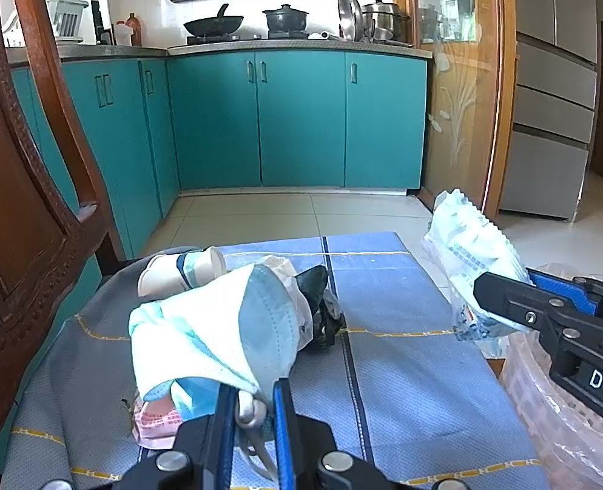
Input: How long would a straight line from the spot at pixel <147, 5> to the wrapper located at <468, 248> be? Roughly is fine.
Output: 245 centimetres
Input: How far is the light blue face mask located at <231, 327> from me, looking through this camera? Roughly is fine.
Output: 12 centimetres
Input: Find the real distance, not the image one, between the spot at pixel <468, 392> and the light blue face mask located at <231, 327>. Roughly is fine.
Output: 25 centimetres
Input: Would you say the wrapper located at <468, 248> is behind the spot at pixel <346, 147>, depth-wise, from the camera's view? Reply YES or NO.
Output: NO
